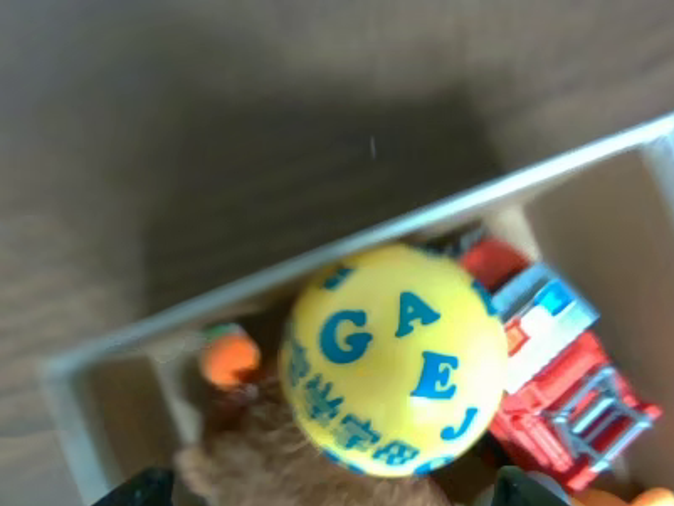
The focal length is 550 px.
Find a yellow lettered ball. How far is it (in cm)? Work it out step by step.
Location: (392, 355)
Edge pixels: (350, 257), (439, 466)
Size in the image = sqrt((439 - 350)^2 + (466 - 257)^2) = 227 px
True size: about 6.4 cm
Distance from the camera = focal length * true size / size in the image = 550 * 6.4 / 227 = 15.5 cm
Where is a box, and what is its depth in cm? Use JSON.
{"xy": [612, 210], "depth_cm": 18.6}
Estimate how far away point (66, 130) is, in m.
0.240
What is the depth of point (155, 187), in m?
0.242
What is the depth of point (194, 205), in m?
0.243
